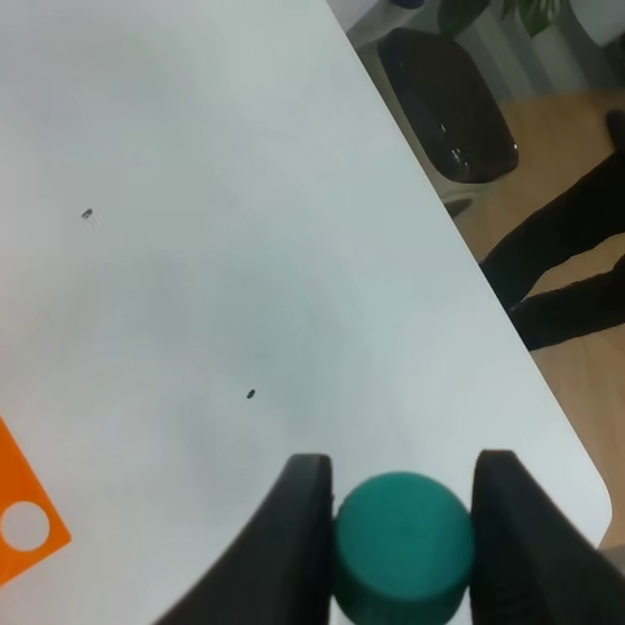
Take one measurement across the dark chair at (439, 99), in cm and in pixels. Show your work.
Physical size ≈ 31.6 cm
Endpoints: (398, 28), (487, 183)
Size in pixels = √((487 - 398)² + (183 - 28)²) = 179 px
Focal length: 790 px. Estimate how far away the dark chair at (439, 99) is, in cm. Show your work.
Distance = focal length · physical size / size in pixels = 790 · 31.6 / 179 = 139.5 cm
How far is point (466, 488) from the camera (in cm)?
53.8
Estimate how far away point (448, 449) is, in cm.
54.2
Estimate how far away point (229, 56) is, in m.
0.546
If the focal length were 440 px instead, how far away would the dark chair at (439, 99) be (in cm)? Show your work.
Distance = focal length · physical size / size in pixels = 440 · 31.6 / 179 = 77.7 cm
